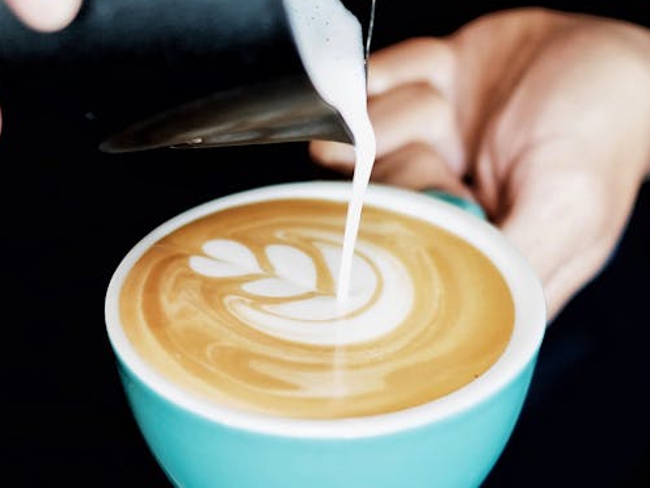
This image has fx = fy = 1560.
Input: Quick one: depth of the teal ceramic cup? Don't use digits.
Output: thirty-five centimetres
